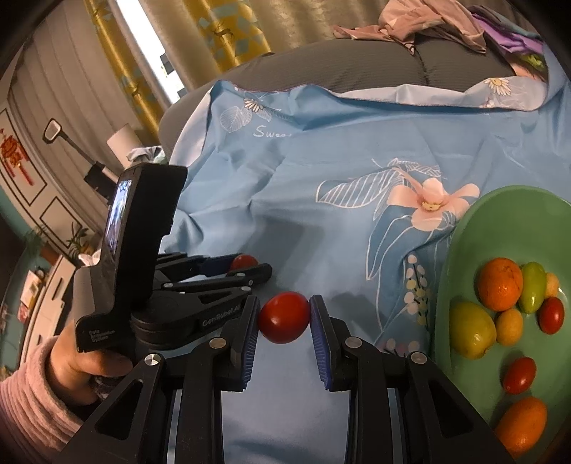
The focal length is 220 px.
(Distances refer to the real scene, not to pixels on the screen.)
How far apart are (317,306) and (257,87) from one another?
49.1 centimetres

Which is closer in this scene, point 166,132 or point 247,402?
point 247,402

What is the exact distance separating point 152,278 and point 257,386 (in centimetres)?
11.8

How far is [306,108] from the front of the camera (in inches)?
15.35

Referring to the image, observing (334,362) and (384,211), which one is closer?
(334,362)

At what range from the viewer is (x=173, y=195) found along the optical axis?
101 mm

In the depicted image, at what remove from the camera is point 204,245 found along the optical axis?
29.2cm

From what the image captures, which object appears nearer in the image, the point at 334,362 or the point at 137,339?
the point at 334,362

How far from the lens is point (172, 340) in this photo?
0.098 metres

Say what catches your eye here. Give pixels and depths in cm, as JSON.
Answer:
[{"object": "green plate", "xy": [460, 250], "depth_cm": 9.6}]

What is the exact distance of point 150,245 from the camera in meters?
0.097

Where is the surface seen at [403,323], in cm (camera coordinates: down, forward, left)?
(5.0, 11.9, -7.5)

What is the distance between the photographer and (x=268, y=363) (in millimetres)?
161

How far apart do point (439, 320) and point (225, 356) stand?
0.089m

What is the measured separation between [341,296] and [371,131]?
1.047 ft

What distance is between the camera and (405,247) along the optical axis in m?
0.148

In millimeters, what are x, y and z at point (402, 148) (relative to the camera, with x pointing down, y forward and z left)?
(-143, 271, -175)

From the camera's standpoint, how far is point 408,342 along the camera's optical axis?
0.108 meters
